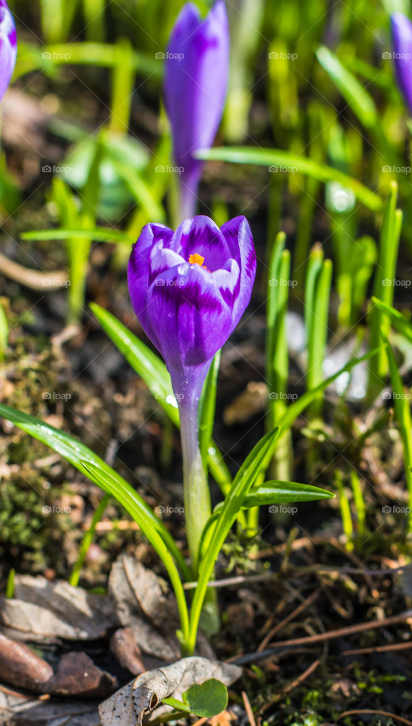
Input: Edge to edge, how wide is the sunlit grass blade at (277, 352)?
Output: 0.6 centimeters
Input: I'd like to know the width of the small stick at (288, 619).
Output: 0.2 centimeters
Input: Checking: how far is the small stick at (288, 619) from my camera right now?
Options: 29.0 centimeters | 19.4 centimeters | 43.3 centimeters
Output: 29.0 centimeters
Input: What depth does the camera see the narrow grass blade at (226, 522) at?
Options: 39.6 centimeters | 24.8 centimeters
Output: 24.8 centimeters
